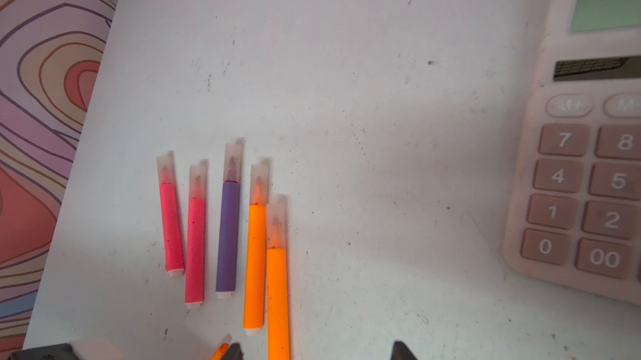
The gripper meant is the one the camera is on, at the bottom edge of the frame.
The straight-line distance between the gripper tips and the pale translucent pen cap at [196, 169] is 24.1 cm.
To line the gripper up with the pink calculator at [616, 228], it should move 14.1 cm right and 1.9 cm up.
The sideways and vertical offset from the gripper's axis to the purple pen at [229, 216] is 7.2 cm left and 4.1 cm down.
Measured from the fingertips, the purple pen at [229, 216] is 18.2 cm away.
